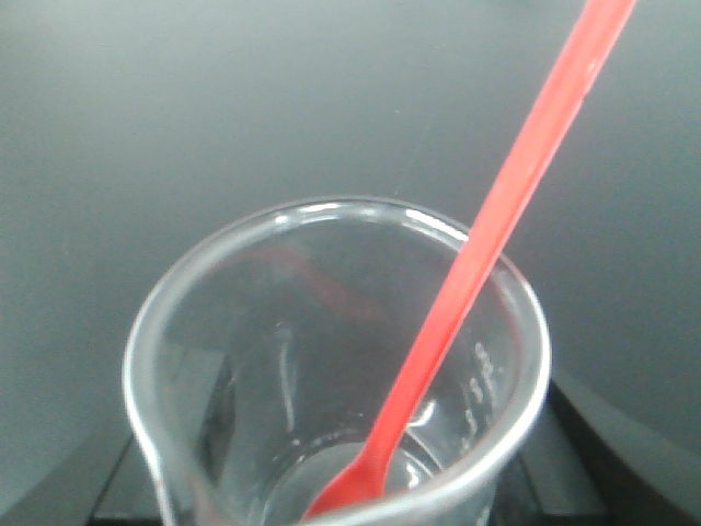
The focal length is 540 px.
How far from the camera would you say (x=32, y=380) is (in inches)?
7.96

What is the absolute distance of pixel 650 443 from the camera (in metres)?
0.07

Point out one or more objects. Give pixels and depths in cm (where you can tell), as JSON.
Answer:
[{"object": "thin red rod", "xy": [500, 213], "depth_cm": 8.2}, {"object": "beaker", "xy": [252, 361]}]

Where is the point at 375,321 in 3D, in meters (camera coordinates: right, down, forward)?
(0.005, 0.017, 0.120)

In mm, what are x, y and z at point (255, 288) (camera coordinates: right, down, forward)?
(-19, 8, 105)

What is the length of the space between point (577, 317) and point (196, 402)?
6.77 inches

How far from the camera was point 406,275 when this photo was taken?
111mm

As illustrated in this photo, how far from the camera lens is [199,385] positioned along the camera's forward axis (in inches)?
3.30

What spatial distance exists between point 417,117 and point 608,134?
0.346ft

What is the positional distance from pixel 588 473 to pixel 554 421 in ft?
0.04

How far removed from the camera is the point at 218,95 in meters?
0.37

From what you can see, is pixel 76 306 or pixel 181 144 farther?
pixel 181 144

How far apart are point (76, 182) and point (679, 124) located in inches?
13.29

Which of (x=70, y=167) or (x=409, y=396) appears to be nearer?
(x=409, y=396)

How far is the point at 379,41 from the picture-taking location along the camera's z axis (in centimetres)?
40.7

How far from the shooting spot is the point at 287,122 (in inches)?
13.10

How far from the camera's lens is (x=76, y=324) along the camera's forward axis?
22.1cm
